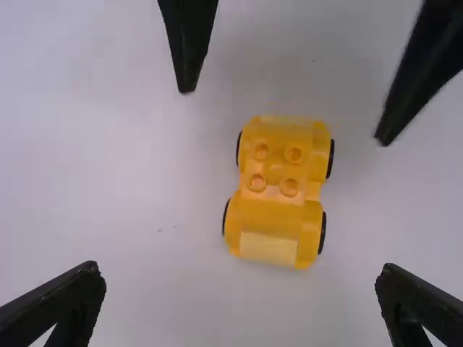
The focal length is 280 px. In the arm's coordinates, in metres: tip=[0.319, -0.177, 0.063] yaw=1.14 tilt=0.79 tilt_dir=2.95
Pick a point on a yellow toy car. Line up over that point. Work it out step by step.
Yellow toy car: at (271, 224)
Spot straight below the gripper: (273, 272)
Offset right in the picture ≈ 0.005 m
Offset up in the picture ≈ 0.024 m
Picture right, in the arm's axes = (cos(yaw), sin(yaw)) = (cos(1.14), sin(1.14)) = (0.418, 0.909)
Picture up, in the arm's axes = (-sin(yaw), cos(yaw)) = (-0.909, 0.418)
Move = offset right · picture right + offset up · picture up = 0.005 · (0.418, 0.909) + 0.024 · (-0.909, 0.418) = (-0.020, 0.015) m
Target = tip + move = (0.319, -0.177) + (-0.020, 0.015) = (0.299, -0.162) m
Length of the move = √((-0.020)² + 0.015²) = 0.025 m
Lined up before the move (within 0.02 m)? 0.025 ≥ 0.02, so no
